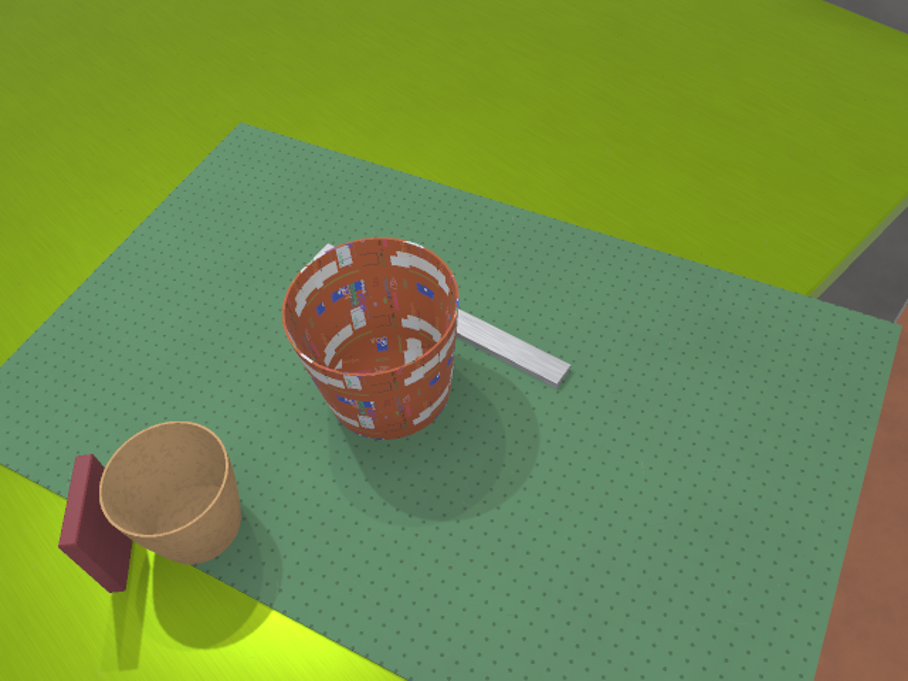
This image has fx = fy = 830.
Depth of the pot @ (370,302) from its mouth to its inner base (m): 0.090
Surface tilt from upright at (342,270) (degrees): 6
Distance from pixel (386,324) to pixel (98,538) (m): 0.234
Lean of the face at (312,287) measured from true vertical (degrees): 6
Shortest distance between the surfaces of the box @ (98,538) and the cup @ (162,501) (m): 0.004
